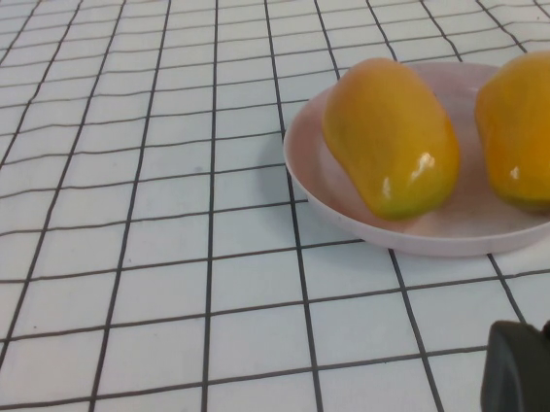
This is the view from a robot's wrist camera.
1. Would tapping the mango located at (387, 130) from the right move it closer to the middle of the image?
yes
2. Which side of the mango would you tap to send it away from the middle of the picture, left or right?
left
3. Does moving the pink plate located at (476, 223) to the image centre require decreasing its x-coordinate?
yes
